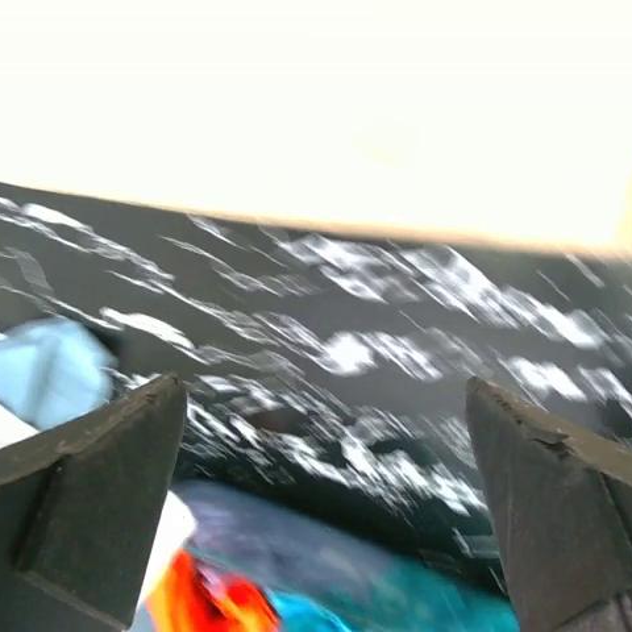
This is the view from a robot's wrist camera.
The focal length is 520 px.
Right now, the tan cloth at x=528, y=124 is 14 centimetres from the gripper tips.
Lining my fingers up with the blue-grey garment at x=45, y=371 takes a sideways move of 19 centimetres to the left.
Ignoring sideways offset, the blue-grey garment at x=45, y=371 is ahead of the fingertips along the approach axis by 11 centimetres.
